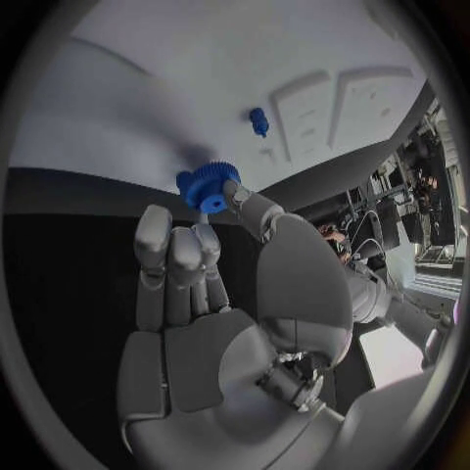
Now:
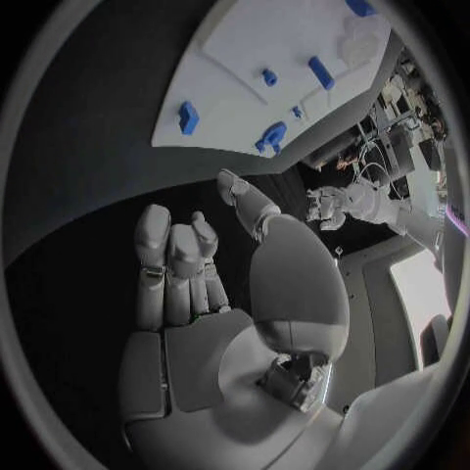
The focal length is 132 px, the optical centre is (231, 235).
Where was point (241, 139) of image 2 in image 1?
[135, 164]
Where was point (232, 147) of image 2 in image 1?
[124, 176]
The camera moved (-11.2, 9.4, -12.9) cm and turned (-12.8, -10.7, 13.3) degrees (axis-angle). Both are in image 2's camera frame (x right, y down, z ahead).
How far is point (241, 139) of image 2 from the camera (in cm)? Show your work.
In image 1: (135, 164)
Lens distortion: too large to triangulate
Depth ~ 24.1 cm
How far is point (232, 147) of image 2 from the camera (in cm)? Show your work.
In image 1: (124, 176)
Lens distortion: too large to triangulate
Depth ~ 25.3 cm
